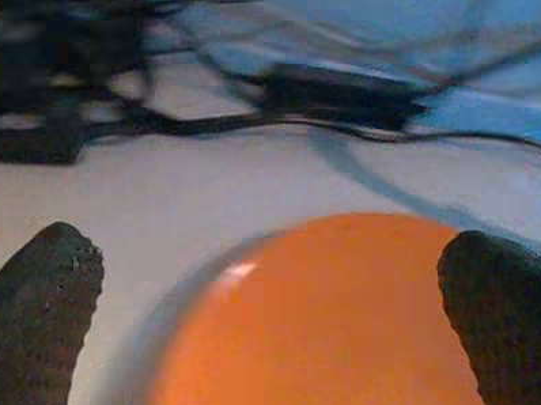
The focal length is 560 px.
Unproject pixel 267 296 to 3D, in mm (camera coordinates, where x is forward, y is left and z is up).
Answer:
(218, 2, -38)

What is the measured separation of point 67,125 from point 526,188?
1.087 ft

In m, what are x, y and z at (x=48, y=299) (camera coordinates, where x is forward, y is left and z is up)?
(0.074, 0.031, -0.014)

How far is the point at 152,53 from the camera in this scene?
1.799 feet

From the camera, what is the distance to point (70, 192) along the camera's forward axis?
0.310m

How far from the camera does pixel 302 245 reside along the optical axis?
0.251 m

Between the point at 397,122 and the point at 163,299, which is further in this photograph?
the point at 397,122

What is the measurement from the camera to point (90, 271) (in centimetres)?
9.3

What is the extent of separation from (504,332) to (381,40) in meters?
0.453

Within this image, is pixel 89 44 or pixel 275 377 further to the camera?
pixel 89 44

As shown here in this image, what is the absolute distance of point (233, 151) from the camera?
0.394 metres

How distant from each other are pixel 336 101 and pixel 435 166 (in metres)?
0.105

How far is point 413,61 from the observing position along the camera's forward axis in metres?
0.498

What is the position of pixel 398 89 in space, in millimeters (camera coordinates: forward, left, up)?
(490, -111, 98)

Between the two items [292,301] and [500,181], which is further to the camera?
[500,181]

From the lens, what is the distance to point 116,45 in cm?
48.8

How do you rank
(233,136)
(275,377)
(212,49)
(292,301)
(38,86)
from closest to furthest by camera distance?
(275,377) → (292,301) → (38,86) → (233,136) → (212,49)

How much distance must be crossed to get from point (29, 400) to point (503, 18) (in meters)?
0.483

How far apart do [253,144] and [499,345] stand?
0.334 m

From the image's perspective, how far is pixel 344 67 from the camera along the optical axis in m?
0.518

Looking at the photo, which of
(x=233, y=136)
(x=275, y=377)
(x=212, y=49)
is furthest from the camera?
(x=212, y=49)

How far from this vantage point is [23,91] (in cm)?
32.0

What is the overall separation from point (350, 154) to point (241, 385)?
273mm
